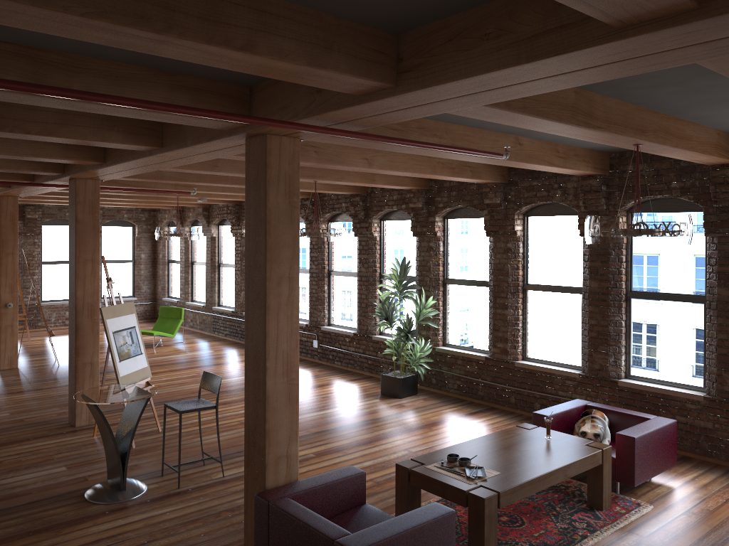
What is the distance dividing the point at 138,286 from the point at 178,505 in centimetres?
1302

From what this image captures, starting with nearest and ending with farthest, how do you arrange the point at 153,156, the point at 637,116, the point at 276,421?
the point at 276,421
the point at 637,116
the point at 153,156

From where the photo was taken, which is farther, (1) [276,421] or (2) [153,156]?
(2) [153,156]

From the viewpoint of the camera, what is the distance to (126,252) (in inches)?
691

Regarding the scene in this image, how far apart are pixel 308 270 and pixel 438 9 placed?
389 inches

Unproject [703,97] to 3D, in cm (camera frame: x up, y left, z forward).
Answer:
(107, -247, 461)

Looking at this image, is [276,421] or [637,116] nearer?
[276,421]

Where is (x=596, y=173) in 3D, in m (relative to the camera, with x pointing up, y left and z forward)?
(0.82, -2.72, 7.37)

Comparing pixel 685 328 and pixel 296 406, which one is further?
pixel 685 328

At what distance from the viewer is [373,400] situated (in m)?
9.16

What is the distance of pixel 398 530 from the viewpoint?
378 cm

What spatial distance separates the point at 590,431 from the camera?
19.4ft

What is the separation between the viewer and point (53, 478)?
6.12 meters

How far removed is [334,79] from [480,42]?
72cm

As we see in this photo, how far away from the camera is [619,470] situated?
5691 mm

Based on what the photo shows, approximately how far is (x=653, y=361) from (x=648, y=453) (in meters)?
1.83

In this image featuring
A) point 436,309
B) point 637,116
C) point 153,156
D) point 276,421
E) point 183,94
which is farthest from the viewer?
point 436,309

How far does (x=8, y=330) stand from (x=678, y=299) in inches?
422

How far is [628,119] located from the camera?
4.80m

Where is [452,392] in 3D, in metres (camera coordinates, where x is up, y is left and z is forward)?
(-2.23, -1.31, 9.43)

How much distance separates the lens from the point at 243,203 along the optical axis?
46.1 feet

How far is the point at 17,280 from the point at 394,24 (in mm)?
10540

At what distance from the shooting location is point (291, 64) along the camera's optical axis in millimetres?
2815
